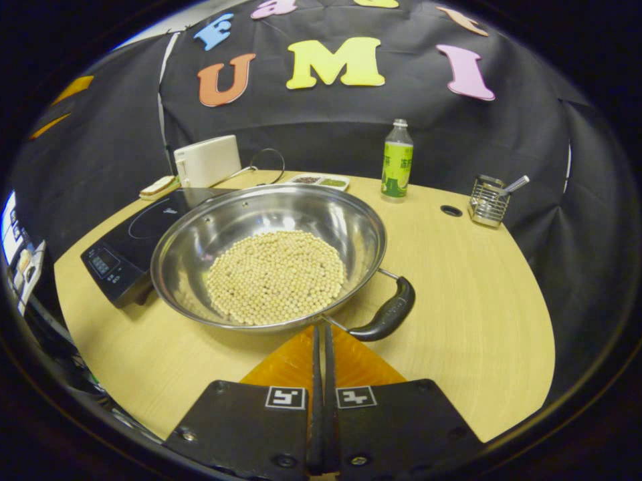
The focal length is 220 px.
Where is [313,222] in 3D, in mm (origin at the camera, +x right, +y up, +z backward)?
(-10, 31, -318)

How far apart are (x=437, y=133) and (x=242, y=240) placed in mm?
680

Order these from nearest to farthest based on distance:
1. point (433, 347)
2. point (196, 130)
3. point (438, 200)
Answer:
point (433, 347) → point (438, 200) → point (196, 130)

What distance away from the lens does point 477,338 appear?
168mm

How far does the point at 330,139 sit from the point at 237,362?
743 mm

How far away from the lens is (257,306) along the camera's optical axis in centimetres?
21.2

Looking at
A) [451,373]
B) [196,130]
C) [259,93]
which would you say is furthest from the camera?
[196,130]

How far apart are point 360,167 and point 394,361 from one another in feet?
2.243

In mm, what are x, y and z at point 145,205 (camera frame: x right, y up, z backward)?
(-541, 128, -490)

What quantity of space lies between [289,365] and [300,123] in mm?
791

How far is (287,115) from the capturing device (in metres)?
0.652

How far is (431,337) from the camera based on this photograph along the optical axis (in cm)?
18.3

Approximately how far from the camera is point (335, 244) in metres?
0.288

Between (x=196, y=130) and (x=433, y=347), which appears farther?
(x=196, y=130)

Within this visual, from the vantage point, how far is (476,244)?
0.321m

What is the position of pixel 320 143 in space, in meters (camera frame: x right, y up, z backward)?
(0.000, 0.387, -0.688)

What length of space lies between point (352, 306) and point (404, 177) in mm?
347

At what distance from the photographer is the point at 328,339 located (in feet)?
0.398

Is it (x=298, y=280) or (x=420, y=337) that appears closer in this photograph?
(x=420, y=337)

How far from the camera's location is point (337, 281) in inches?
9.52

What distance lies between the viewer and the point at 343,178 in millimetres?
567

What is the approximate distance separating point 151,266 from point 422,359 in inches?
11.50

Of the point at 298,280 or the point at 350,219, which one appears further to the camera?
the point at 350,219
